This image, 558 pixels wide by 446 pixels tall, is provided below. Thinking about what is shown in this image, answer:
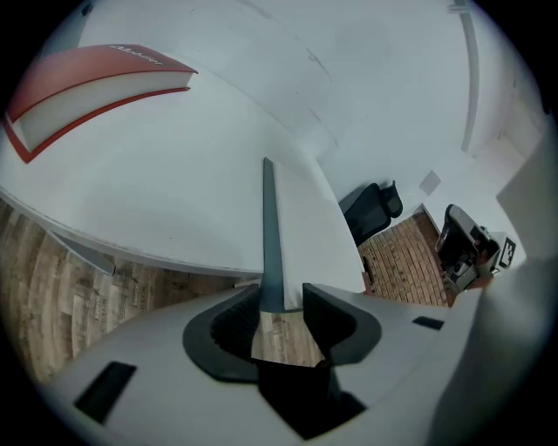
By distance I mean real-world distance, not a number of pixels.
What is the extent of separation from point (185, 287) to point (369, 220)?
53.86 inches

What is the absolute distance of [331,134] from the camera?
0.549m

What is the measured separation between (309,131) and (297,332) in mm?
1401

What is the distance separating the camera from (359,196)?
84.4 centimetres

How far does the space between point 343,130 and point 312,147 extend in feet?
0.595

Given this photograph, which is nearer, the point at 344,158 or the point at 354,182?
the point at 344,158

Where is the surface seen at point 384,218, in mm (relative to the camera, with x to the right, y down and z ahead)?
(924, -45, 975)

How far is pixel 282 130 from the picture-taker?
45.9 centimetres

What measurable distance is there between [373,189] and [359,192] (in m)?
0.122

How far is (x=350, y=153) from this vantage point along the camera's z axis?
645mm

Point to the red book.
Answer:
(97, 83)

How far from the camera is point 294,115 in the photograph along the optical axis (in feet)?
1.529

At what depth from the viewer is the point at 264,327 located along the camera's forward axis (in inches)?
29.84

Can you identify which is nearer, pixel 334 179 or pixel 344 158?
pixel 344 158

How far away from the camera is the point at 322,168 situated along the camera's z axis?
0.721m

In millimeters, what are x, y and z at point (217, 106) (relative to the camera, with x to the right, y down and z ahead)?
(-114, -219, 186)

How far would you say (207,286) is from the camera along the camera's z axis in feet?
2.168

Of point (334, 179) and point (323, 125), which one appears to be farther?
point (334, 179)
